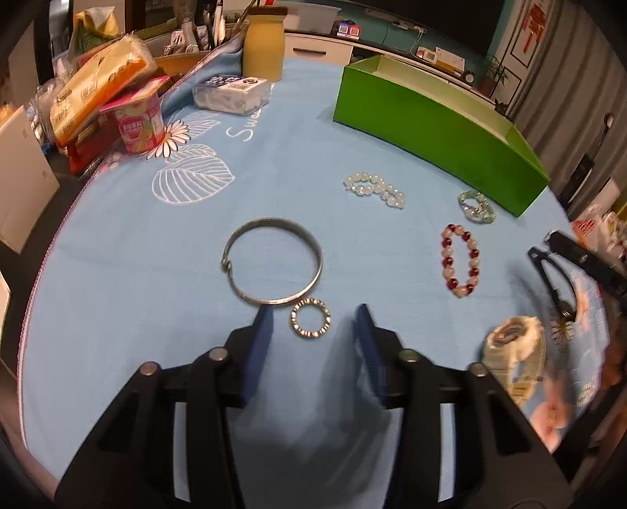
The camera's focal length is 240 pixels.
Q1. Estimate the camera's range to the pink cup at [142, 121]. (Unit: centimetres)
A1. The camera is 16.2 centimetres from the pink cup at [142, 121].

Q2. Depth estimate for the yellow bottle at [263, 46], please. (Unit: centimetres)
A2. Approximately 26.1 centimetres.

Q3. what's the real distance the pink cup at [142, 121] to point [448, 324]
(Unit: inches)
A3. That's roughly 12.1 inches.

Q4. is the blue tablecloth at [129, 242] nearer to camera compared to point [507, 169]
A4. Yes.

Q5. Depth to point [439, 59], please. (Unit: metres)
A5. I'd estimate 1.392 metres.

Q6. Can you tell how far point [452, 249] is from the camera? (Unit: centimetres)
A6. I'd estimate 17.0 centimetres.

